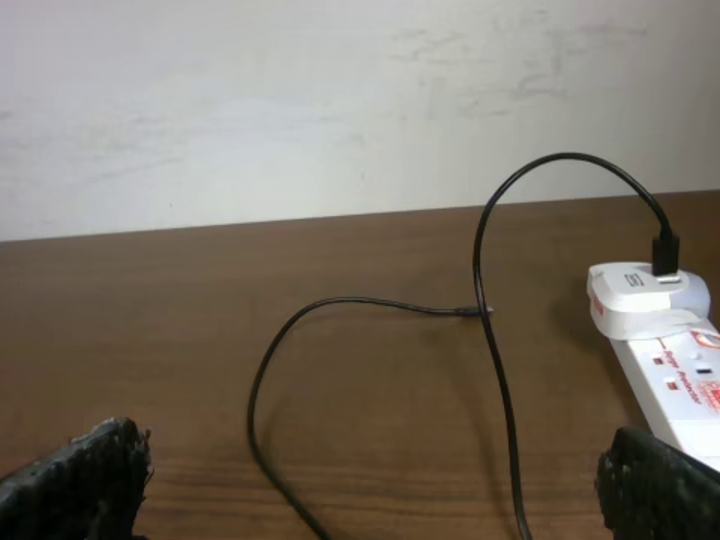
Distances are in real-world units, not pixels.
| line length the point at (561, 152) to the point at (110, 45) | 543 millimetres |
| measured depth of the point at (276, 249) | 583 millimetres |
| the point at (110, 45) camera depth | 572 millimetres |
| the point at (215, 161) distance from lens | 626 millimetres |
